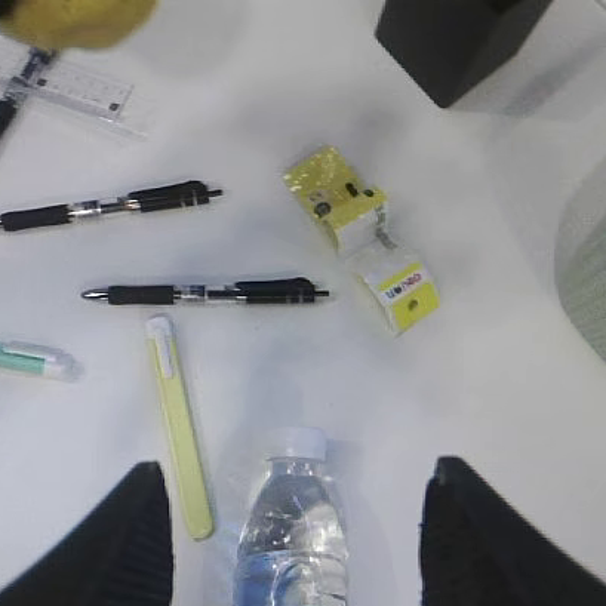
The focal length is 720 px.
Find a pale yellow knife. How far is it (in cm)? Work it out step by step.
Pixel: (160, 337)
Edge pixels: (156, 318), (202, 538)
Apparent size = sqrt((202 - 156)^2 + (538 - 318)^2) = 225 px
Physical size: about 12.9 cm
Depth = focal length * physical size / apparent size = 720 * 12.9 / 225 = 41.3 cm
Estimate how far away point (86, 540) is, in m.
0.090
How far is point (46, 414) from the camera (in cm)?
42.0
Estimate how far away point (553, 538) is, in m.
0.427
